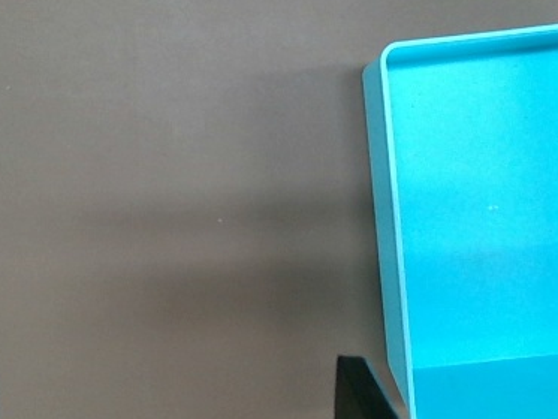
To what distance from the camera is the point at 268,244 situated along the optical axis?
0.56 m

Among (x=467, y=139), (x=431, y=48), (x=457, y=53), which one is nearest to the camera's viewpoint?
(x=431, y=48)

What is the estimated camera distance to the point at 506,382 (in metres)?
0.56

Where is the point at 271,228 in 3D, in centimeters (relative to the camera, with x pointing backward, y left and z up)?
(-56.0, 0.8, -1.7)

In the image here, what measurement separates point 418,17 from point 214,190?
0.815 ft

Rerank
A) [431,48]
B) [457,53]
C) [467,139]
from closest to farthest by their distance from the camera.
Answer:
[431,48], [457,53], [467,139]

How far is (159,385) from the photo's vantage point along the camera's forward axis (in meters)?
0.58

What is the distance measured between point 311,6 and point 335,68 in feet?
0.20

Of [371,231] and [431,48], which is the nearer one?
[431,48]

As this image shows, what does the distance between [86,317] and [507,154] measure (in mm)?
431

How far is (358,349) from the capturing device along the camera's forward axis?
589 millimetres

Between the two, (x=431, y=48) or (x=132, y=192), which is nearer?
(x=431, y=48)

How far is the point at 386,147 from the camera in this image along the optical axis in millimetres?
469

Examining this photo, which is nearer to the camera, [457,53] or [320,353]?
[457,53]

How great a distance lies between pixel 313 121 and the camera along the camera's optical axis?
21.53 inches

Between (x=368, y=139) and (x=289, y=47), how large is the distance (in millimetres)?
113

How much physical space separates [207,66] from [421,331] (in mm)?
326

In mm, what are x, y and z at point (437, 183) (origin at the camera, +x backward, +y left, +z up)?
(-565, -147, 26)

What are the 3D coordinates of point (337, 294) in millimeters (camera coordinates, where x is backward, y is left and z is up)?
(-577, -54, -80)

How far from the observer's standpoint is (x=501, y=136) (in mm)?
563

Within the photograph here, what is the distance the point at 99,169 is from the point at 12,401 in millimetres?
251

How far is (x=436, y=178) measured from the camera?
0.56 meters

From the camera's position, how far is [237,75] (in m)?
0.53
